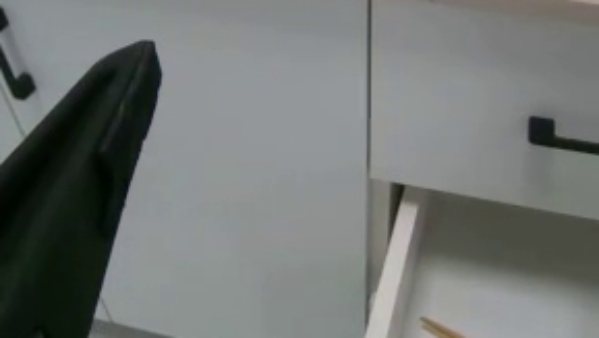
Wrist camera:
Q: Is the surface at <483, 233> further back in the scene than the surface at <384, 212>?
a: Yes
b: No
A: a
Q: Can you measure the open drawer seen at <394, 280> to the cabinets seen at <185, 135>?
a: 50 cm
b: 25 cm
A: b
Q: What's the distance between the surface at <483, 233> and the surface at <179, 289>?
a: 39 cm
b: 58 cm
A: a
